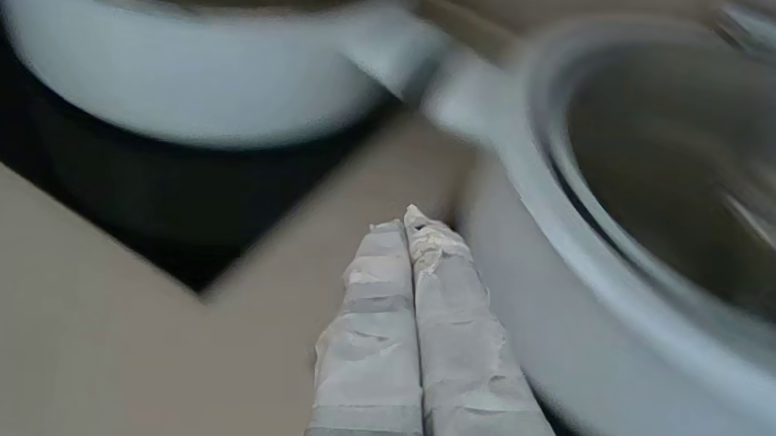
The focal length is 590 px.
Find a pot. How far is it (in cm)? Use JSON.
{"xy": [184, 40], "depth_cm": 35.2}
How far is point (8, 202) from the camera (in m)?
0.363
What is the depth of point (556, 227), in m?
0.277
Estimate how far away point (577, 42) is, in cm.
36.1
